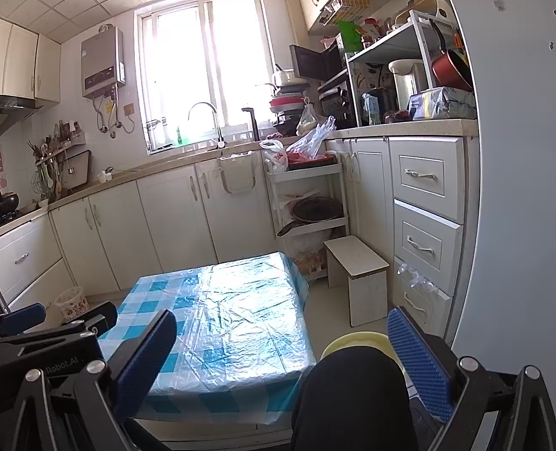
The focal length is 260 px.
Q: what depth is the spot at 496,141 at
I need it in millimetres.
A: 271 millimetres
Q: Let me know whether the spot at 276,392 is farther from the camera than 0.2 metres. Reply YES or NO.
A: YES
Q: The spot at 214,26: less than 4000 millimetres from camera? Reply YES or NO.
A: YES
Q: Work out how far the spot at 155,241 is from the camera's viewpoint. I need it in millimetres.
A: 1455 millimetres
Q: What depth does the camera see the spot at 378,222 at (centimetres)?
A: 102.6 centimetres
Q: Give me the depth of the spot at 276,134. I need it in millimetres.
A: 1532 millimetres
